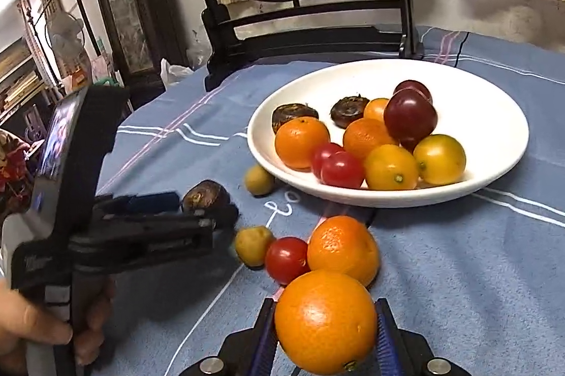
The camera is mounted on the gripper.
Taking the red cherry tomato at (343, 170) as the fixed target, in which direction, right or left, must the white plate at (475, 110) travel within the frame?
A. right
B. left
B
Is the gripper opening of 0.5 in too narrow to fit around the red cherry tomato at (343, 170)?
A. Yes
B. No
A
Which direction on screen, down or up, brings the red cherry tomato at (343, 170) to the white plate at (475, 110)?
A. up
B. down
A
